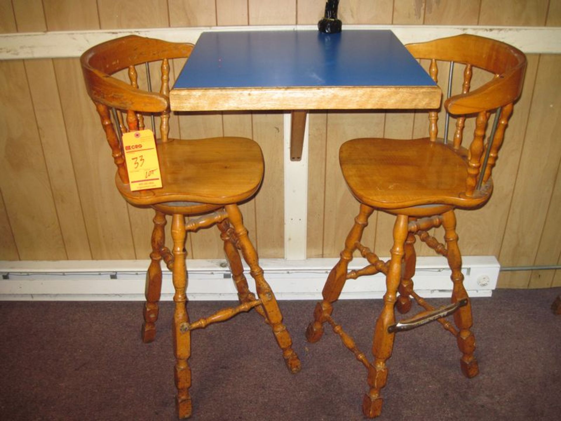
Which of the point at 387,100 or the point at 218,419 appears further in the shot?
the point at 218,419

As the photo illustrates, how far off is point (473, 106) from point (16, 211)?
167cm

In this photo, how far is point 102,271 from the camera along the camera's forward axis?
77.9 inches

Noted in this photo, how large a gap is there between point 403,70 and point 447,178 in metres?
0.36

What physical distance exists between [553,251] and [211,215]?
140 centimetres

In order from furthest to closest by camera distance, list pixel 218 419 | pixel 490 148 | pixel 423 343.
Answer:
pixel 423 343
pixel 218 419
pixel 490 148

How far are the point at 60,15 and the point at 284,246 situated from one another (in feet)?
3.63

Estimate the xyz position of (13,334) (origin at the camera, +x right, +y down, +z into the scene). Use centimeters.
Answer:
(-98, 46, 187)

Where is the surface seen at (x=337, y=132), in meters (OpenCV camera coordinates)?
(0.20, -0.27, 1.78)

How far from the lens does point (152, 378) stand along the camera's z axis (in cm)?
168

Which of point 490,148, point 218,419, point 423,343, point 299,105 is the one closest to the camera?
point 299,105

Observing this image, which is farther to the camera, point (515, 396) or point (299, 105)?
point (515, 396)

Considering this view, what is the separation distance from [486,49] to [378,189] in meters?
0.50

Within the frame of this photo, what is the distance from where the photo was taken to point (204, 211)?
1469mm

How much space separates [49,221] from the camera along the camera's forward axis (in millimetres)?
1963

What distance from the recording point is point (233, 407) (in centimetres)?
157

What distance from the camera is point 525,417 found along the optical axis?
153cm

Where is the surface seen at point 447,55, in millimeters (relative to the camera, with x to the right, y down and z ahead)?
(498, -463, 1520)

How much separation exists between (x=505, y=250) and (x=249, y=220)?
40.2 inches

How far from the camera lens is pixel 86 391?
1.63m

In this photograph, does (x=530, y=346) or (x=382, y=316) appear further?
(x=530, y=346)

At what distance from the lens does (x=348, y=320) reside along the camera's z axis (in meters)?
1.92

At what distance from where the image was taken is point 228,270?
1.96 meters
